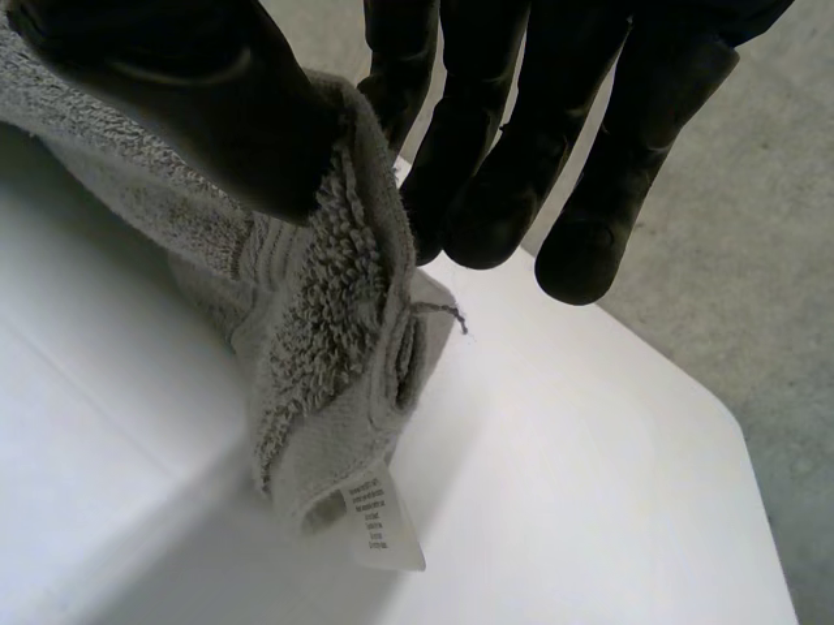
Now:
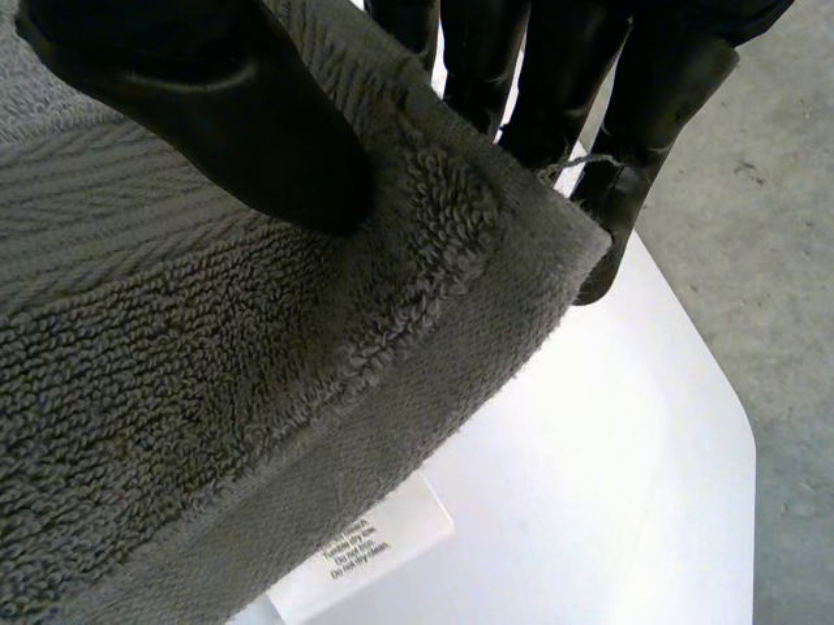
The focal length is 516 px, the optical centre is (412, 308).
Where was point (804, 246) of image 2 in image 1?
[701, 267]
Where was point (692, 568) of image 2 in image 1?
[709, 518]
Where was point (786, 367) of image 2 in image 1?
[733, 357]
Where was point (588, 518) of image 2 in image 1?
[614, 494]
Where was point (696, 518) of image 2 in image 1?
[701, 484]
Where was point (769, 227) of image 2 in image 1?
[672, 261]
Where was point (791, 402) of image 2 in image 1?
[750, 382]
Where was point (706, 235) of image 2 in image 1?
[633, 280]
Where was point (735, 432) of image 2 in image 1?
[717, 419]
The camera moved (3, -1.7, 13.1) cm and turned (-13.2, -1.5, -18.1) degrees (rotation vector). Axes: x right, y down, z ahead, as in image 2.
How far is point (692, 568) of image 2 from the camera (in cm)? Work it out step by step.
Same point in image 1: (709, 518)
Lens distortion: small
With the camera's turn undone = (709, 518) rotated by (13.2, 1.5, 18.1) degrees = (645, 469)
Shift in y = 469 − 568 = -99 px
Pixels from centre = 469 − 308 = 161 px
Depth = (focal length × move down − pixels from centre × move ahead) ÷ shift = (516 × (-1.7) − 161 × 13.1) ÷ (-99) = (-877.2 − 2109.1) ÷ (-99) = -2986.3 ÷ (-99) = 30.2 cm
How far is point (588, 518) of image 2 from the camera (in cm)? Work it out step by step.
Same point in image 1: (614, 494)
Lens distortion: small
With the camera's turn undone = (614, 494) rotated by (13.2, 1.5, 18.1) degrees = (570, 422)
Shift in y = 422 − 518 = -96 px
Pixels from centre = 422 − 308 = 114 px
Depth = (focal length × move down − pixels from centre × move ahead) ÷ shift = (516 × (-1.7) − 114 × 13.1) ÷ (-96) = (-877.2 − 1493.4) ÷ (-96) = -2370.6 ÷ (-96) = 24.7 cm
